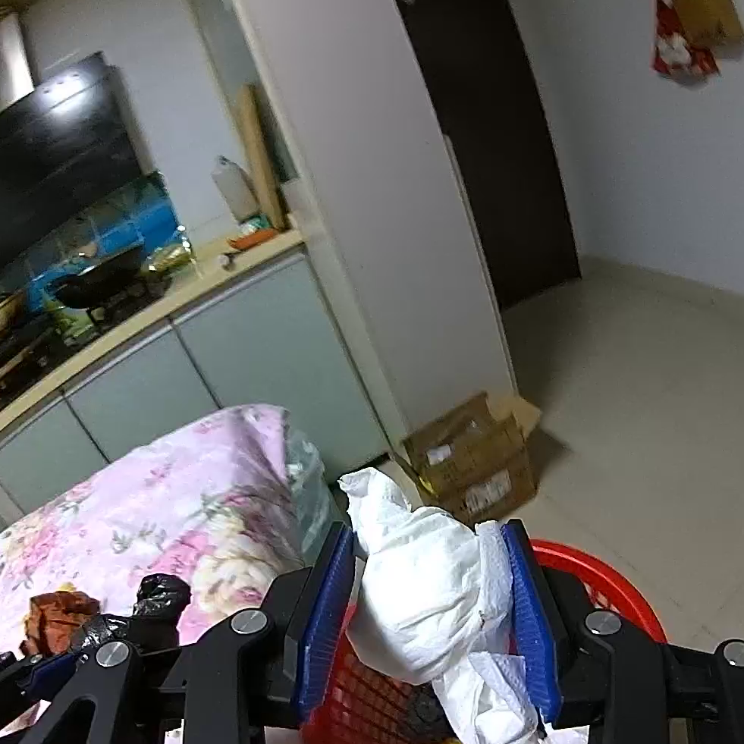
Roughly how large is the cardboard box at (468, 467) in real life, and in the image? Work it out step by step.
Physical size: about 31.3 cm
Endpoints: (421, 496), (535, 427)
Size in pixels = sqrt((535 - 421)^2 + (496 - 427)^2) = 133 px
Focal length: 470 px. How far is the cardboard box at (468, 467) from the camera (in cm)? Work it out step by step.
Distance from the camera = focal length * physical size / size in pixels = 470 * 31.3 / 133 = 110.6 cm
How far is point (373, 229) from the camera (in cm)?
88.9
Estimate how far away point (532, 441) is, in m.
1.369
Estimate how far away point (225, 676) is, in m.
0.061
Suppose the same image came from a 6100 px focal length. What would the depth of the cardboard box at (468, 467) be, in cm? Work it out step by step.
Distance from the camera = focal length * physical size / size in pixels = 6100 * 31.3 / 133 = 1435.6 cm
